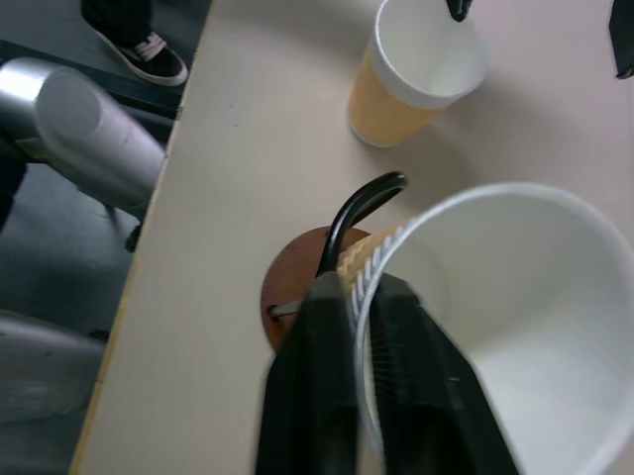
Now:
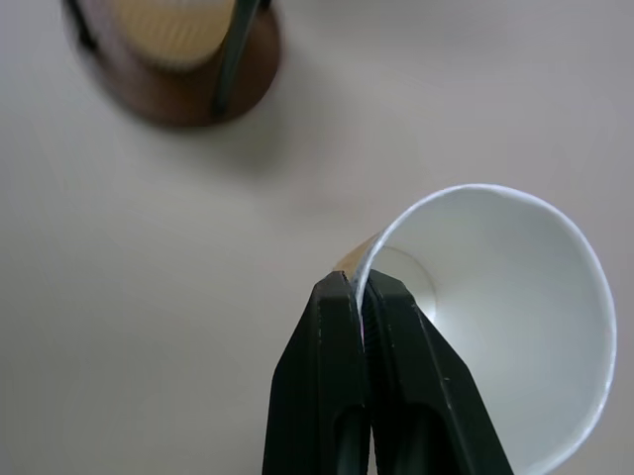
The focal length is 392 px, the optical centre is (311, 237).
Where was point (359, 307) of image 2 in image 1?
on the gripper
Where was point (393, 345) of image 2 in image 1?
on the gripper
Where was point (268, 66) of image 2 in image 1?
hidden
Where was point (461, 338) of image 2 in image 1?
out of view
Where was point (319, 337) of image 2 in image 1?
on the gripper
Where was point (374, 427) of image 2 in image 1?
on the gripper
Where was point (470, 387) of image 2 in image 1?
on the gripper
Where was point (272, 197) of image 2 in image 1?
hidden
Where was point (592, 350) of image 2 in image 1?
out of view
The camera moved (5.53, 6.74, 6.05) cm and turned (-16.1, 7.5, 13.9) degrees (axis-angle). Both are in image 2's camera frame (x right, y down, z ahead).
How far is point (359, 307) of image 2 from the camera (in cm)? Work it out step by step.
In image 1: it moves with the camera, so can't triangulate
Estimated depth ≈ 7.7 cm
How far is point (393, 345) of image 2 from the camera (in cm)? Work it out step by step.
In image 1: it moves with the camera, so can't triangulate
Estimated depth ≈ 6.5 cm
